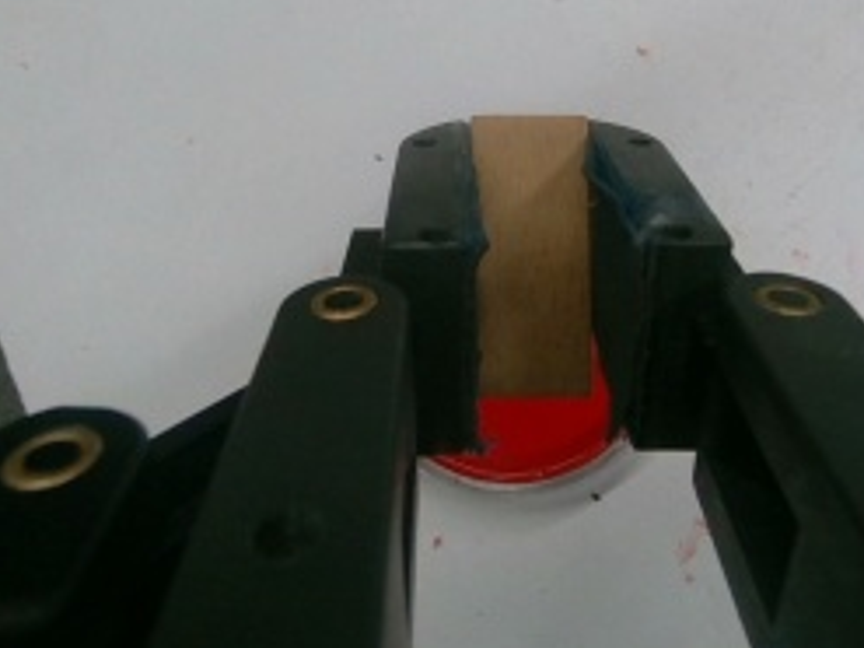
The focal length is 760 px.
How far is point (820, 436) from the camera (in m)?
0.06
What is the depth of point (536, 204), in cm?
10.5
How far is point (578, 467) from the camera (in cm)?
18.1
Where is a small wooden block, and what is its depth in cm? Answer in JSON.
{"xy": [529, 145], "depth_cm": 10.7}
